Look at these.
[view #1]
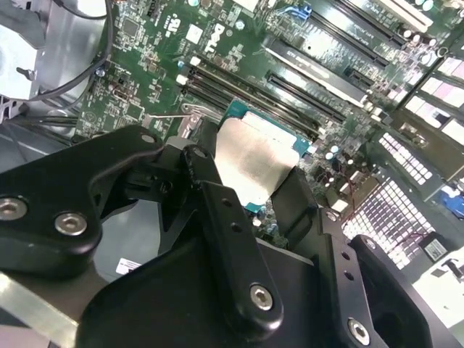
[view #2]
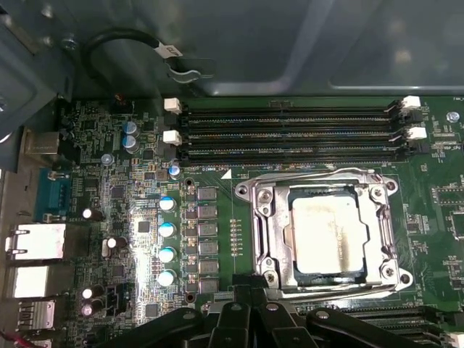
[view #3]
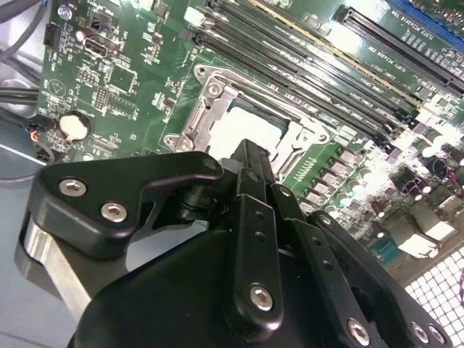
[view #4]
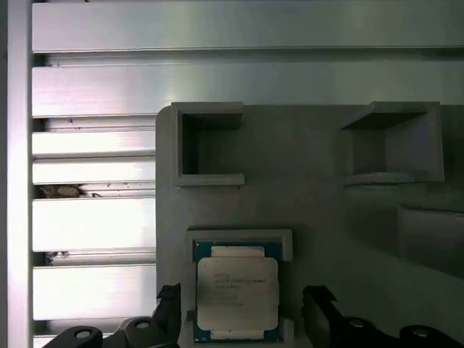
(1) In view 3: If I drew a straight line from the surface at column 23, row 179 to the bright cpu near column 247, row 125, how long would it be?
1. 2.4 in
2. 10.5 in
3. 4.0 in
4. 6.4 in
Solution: 4.
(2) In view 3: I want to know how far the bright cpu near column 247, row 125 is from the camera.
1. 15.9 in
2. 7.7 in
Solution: 2.
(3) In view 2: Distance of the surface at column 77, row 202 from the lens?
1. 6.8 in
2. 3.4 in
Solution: 1.
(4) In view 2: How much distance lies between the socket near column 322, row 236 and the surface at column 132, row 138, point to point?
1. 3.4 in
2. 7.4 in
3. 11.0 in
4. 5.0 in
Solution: 4.
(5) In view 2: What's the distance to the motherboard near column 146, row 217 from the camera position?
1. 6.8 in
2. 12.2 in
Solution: 1.
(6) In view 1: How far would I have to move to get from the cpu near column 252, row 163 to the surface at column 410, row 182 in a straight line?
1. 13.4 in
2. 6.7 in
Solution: 2.
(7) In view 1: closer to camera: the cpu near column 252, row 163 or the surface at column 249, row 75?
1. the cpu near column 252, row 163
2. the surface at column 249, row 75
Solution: 1.
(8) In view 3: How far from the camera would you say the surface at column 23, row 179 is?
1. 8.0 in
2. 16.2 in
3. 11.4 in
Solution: 1.
